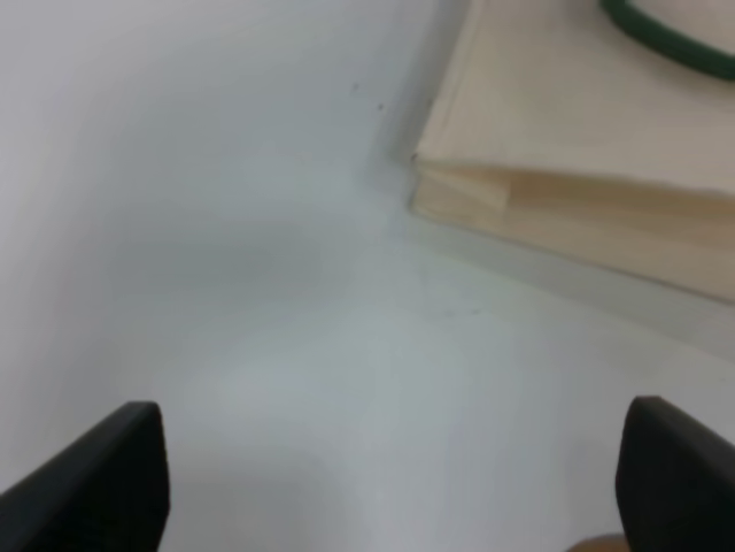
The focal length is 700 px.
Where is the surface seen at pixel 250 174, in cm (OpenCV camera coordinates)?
(-7.4, -6.3, 45.1)

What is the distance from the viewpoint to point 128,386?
37.9 cm

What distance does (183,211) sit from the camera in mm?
437

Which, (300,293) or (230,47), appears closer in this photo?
(300,293)

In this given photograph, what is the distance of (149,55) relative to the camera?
50.8 centimetres

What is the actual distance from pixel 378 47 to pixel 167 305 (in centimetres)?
24.2

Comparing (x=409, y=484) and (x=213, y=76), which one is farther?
(x=213, y=76)

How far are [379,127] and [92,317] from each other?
0.712 feet

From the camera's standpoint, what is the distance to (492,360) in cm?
38.3

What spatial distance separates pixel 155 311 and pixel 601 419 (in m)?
0.251

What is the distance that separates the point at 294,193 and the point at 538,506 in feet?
0.757

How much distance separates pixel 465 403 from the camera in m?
0.371

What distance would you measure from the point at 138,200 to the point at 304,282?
0.123 metres

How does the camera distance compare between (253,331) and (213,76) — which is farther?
(213,76)

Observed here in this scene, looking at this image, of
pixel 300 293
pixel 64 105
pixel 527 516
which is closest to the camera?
pixel 527 516

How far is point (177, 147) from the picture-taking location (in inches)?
18.24

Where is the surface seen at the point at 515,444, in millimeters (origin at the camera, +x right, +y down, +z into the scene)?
(76, 89, 360)

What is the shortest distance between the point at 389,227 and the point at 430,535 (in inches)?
7.05

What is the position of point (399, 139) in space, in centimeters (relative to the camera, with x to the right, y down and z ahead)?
(2.2, -8.7, 46.3)

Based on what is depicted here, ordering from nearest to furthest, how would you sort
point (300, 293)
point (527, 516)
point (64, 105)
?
point (527, 516)
point (300, 293)
point (64, 105)

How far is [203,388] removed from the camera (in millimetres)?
378

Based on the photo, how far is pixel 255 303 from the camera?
403 mm

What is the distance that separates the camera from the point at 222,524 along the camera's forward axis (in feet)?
1.124
